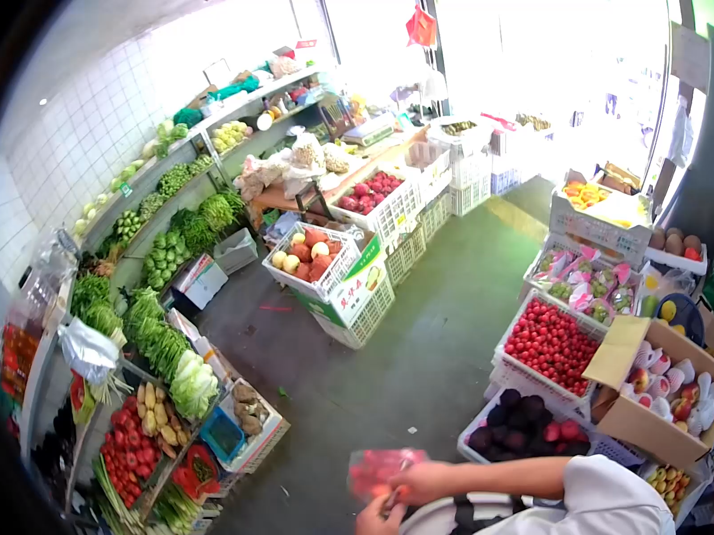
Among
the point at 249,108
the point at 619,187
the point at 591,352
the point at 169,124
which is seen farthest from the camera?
the point at 249,108

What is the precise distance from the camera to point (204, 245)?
228.4 cm

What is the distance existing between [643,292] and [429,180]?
5.162ft

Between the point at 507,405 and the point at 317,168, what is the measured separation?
160.3 cm

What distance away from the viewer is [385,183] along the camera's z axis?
1.763m

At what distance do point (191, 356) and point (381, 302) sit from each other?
3.934 ft

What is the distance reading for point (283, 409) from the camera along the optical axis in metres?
1.739

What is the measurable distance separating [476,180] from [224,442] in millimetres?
2738

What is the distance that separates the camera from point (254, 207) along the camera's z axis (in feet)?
6.895

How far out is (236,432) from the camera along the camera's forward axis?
4.145 ft

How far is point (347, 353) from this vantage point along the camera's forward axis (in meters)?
1.782

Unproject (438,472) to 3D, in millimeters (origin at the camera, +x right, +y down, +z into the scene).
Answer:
(139, 387, 393)

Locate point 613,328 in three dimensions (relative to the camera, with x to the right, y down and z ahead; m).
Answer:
(0.833, 0.206, 0.587)

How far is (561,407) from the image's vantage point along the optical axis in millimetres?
713

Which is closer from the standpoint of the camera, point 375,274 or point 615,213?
point 615,213

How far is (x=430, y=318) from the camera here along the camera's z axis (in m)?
1.792

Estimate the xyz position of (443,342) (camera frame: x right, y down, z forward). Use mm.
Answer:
(544, 488, 1654)

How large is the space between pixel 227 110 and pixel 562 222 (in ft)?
9.204

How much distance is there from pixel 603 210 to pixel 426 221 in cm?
138.6

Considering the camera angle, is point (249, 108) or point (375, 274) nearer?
point (375, 274)

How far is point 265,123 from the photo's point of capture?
92.63 inches

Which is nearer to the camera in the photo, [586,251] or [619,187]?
[586,251]

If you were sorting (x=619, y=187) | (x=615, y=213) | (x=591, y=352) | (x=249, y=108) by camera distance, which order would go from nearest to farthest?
(x=591, y=352) < (x=615, y=213) < (x=619, y=187) < (x=249, y=108)
